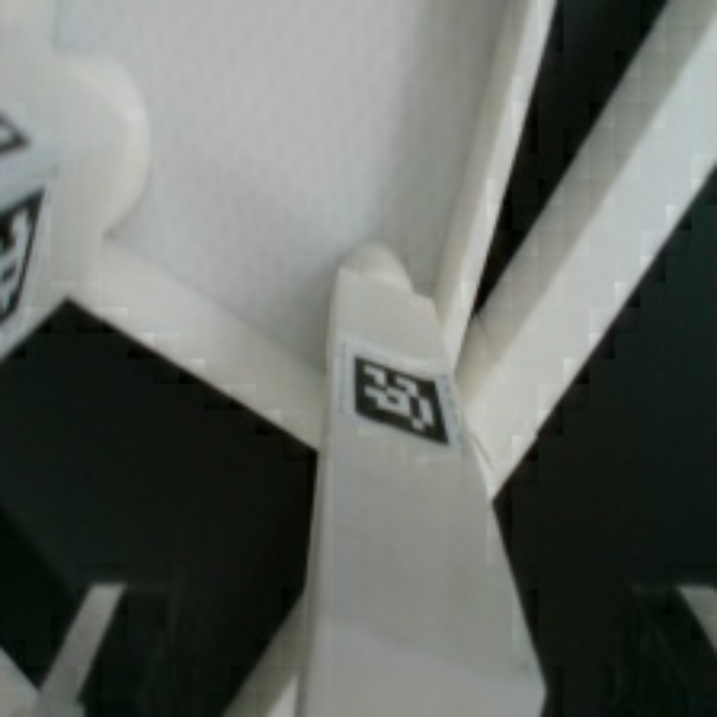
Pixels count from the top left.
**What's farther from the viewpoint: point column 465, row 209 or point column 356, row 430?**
Point column 465, row 209

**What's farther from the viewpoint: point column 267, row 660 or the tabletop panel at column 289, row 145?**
Point column 267, row 660

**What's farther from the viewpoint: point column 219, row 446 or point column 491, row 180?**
Point column 219, row 446

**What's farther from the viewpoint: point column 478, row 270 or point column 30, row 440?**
Point column 30, row 440

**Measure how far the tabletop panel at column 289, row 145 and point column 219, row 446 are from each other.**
75 millimetres

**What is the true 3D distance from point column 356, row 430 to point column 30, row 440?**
166 millimetres

